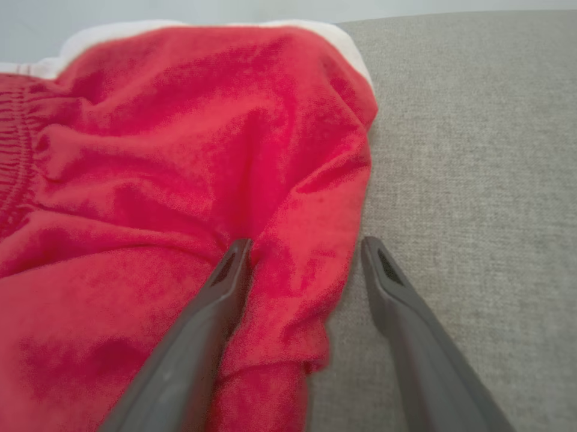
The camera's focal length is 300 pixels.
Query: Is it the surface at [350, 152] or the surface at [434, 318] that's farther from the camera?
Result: Of the surface at [350, 152] and the surface at [434, 318], the more distant from the viewpoint is the surface at [350, 152].
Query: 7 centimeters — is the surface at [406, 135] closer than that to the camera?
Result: no
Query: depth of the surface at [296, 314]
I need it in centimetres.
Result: The depth of the surface at [296, 314] is 8.0 centimeters.
